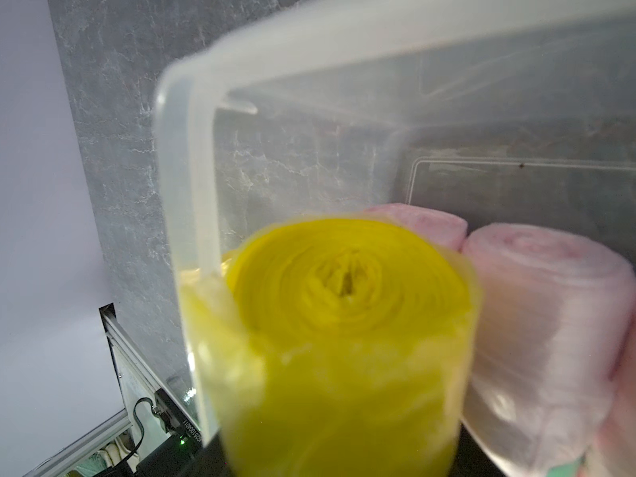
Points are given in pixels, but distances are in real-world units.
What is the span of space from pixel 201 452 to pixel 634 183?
0.143 metres

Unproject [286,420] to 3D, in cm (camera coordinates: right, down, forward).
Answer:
(-0.6, 3.5, 5.7)

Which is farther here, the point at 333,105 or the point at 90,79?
the point at 90,79

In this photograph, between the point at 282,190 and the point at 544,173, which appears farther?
the point at 282,190

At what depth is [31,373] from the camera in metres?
0.527

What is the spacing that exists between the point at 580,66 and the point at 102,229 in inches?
20.99

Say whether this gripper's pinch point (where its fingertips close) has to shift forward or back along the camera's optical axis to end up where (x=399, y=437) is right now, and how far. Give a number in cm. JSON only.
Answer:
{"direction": "back", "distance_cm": 4.4}

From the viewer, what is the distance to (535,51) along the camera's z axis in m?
0.083

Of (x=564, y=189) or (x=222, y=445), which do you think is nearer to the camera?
(x=222, y=445)

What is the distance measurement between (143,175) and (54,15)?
0.206 meters

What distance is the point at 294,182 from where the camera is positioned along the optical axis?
164mm

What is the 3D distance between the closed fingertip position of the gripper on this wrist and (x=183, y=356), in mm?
335

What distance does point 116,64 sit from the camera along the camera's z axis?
0.259m

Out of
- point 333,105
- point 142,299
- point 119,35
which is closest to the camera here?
point 333,105

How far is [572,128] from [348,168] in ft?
0.294

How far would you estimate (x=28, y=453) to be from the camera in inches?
23.30

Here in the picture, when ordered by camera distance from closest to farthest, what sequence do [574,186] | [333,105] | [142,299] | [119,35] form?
[574,186] → [333,105] → [119,35] → [142,299]

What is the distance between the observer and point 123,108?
273 millimetres

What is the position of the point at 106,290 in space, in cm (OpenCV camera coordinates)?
(-40.1, 9.2, 54.7)

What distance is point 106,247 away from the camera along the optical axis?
43.8 cm

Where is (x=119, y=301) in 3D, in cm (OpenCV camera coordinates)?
(-33.1, 9.7, 48.0)

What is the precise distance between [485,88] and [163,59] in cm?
22.7

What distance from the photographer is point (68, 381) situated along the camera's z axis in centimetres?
58.2

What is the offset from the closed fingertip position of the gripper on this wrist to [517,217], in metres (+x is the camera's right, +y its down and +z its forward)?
(0.069, -0.056, 0.002)

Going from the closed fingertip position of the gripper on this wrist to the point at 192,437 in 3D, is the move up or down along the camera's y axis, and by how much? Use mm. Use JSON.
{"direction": "down", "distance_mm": 227}

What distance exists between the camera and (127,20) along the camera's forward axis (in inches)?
8.98
